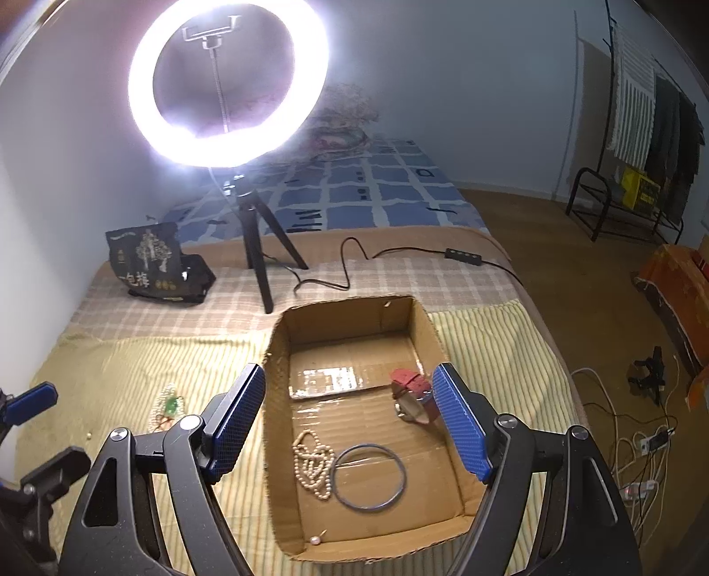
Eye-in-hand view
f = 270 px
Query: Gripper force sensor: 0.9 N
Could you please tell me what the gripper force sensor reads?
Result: It reads 0.9 N.
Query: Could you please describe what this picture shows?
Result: Two dark gripper jaws with blue pads reach toward an open container holding a string of beads, a ring-shaped item and a red item, with a bright lamp on a tripod behind.
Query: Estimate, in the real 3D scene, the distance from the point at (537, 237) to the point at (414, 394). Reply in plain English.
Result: Straight line: 136.0cm.
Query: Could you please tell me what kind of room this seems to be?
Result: It looks like a bedroom, with patterned bedding and a clothes rack against the wall.
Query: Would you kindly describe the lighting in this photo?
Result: A bright ring light glows at the top left, while the right side of the room is dimmer.
